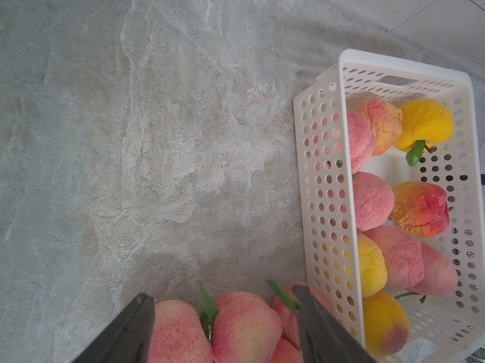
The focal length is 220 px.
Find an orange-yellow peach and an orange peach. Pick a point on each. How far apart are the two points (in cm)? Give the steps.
Orange-yellow peach: pixel (383, 116), depth ~ 26.7 cm
Orange peach: pixel (421, 216), depth ~ 29.1 cm
Offset in the image plane ~ 13.6 cm
Depth offset = 29.1 - 26.7 = 2.4 cm
Straight-line distance = sqrt(offset in the image plane**2 + depth offset**2) = sqrt(13.6**2 + 2.4**2) = 13.8 cm
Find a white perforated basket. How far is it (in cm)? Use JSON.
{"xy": [453, 320], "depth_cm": 31.4}
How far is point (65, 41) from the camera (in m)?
0.20
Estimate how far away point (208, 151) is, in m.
0.24
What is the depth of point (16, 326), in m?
0.17
